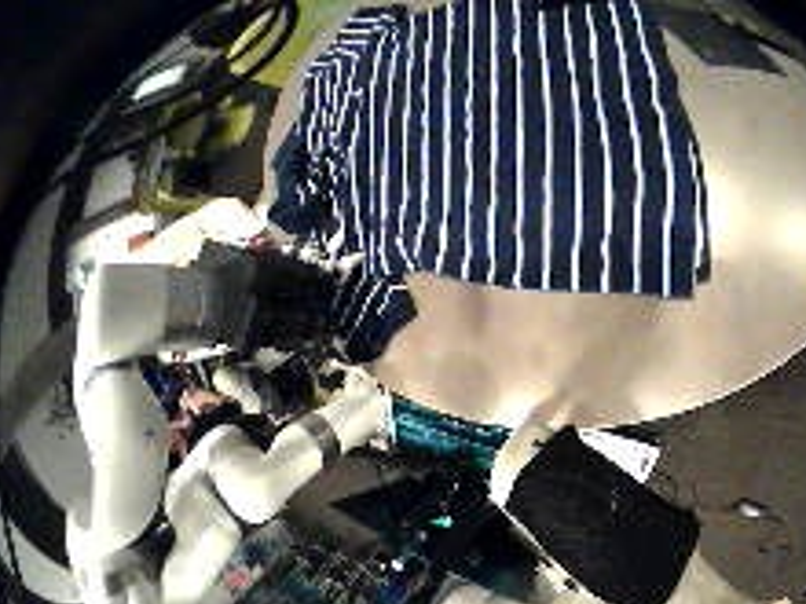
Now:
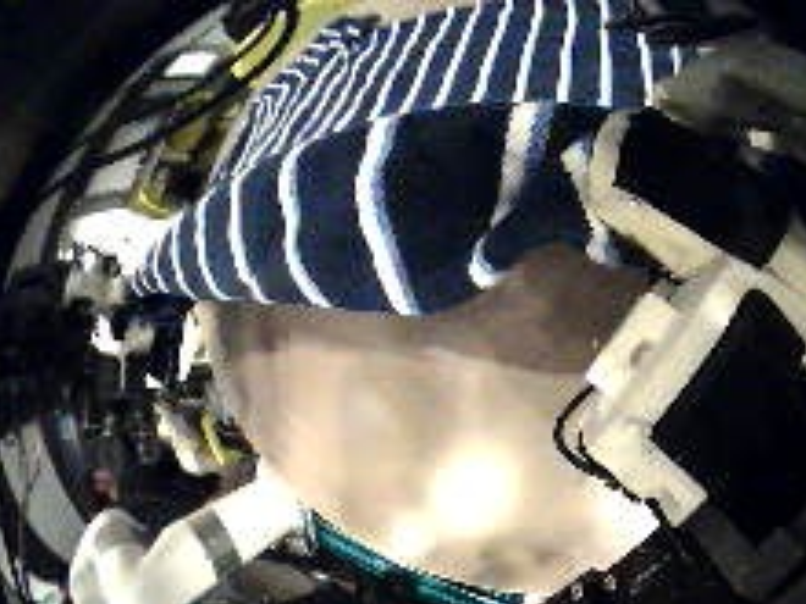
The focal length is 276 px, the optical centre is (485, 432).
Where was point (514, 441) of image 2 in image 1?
[538, 319]
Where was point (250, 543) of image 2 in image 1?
[347, 436]
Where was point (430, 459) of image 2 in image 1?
[488, 338]
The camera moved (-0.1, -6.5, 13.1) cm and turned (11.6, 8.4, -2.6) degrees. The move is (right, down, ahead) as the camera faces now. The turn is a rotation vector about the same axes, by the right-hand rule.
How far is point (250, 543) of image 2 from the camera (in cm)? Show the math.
Same point in image 1: (347, 436)
Lens distortion: too large to triangulate
Depth ≈ 28.3 cm
